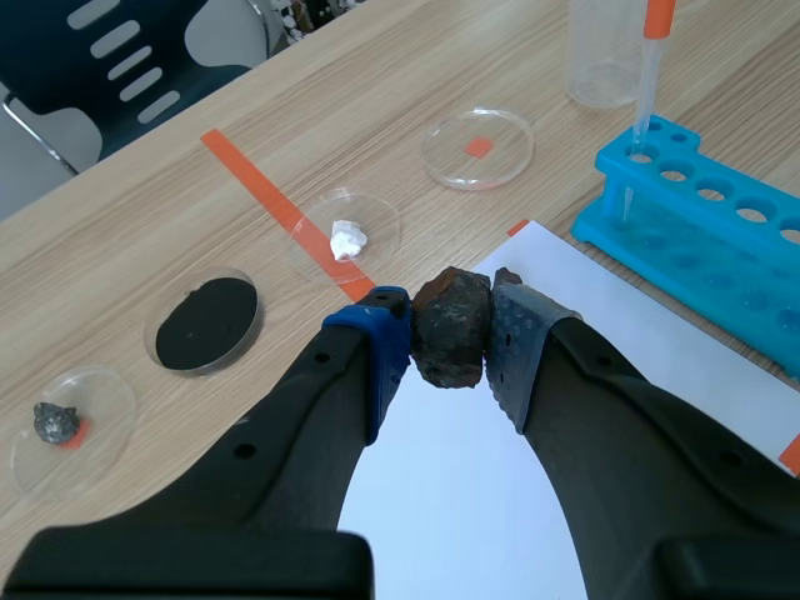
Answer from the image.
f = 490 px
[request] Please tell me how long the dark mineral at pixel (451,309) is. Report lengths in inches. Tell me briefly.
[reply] Roughly 1.4in.
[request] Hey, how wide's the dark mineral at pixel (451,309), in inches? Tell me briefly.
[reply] Close to 0.9in.
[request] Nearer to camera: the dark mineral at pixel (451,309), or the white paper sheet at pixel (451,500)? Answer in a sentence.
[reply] The dark mineral is closest.
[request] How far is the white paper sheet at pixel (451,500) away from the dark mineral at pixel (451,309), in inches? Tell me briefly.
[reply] About 6.6in, straight-line.
